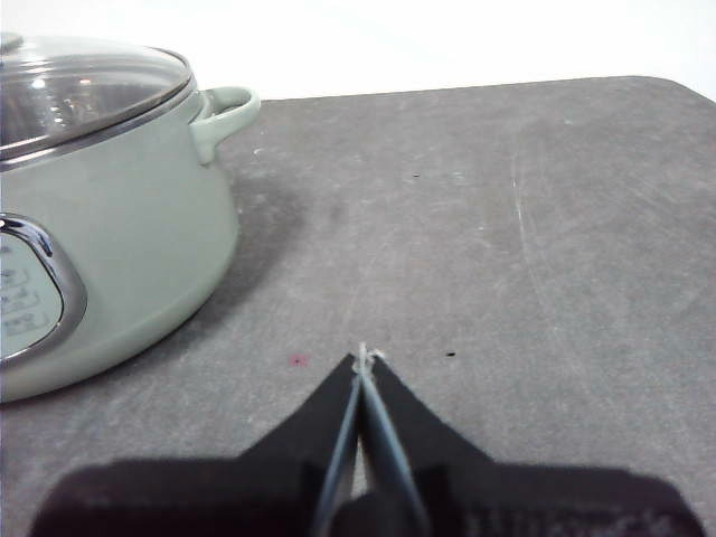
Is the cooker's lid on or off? On
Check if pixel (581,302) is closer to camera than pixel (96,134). No
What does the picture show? A robot gripper points over a mottled grey tabletop, with a pale green cooker with a glass lid at the left.
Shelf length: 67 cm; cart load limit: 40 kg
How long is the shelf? 67 cm
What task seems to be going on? Unclear; nothing is being handled
